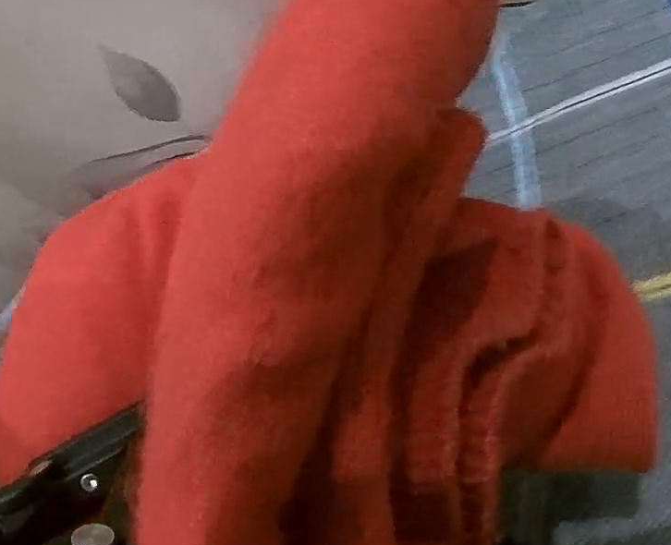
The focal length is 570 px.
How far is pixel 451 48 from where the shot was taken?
7.0 centimetres

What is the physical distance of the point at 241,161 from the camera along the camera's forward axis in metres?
0.066

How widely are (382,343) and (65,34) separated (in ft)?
1.407

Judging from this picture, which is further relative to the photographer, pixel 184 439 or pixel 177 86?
pixel 177 86

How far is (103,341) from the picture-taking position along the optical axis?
0.139 metres

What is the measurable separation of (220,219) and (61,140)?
0.512 meters

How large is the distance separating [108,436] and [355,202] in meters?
0.097

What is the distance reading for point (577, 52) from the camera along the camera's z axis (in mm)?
258

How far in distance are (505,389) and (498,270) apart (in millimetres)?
20

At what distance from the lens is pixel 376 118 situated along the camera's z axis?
0.214ft

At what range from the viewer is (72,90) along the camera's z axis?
1.450ft

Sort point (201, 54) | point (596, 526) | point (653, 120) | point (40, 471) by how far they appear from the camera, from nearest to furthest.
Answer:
1. point (40, 471)
2. point (596, 526)
3. point (653, 120)
4. point (201, 54)

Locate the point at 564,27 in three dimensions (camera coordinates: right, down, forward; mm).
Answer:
(125, -130, 269)

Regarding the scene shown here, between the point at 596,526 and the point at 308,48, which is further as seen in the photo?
the point at 596,526

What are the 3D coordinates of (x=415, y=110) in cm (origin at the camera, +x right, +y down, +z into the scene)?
(1.0, -2.0, 6.8)

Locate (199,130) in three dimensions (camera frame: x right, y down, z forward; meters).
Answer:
(-0.116, -0.124, 0.475)

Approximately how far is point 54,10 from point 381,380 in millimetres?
423

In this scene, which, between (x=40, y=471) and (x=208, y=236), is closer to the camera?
(x=208, y=236)

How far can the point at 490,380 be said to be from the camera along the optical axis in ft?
0.294

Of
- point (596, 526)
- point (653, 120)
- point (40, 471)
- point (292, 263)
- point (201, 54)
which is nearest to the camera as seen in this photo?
point (292, 263)

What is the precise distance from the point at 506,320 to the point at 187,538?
0.197 ft

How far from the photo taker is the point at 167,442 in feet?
0.218

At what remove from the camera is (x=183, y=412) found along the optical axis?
0.216 feet
